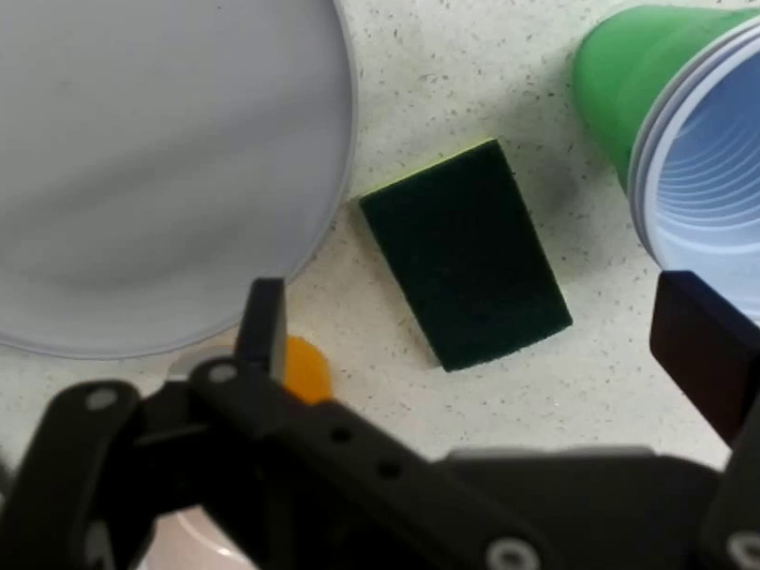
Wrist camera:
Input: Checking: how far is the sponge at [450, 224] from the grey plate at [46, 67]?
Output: They're about 19.6 cm apart.
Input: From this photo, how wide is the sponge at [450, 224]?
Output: Close to 6.9 cm.
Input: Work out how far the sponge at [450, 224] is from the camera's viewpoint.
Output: I'd estimate 32.4 cm.
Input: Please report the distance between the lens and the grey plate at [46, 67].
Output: Approximately 30.6 cm.
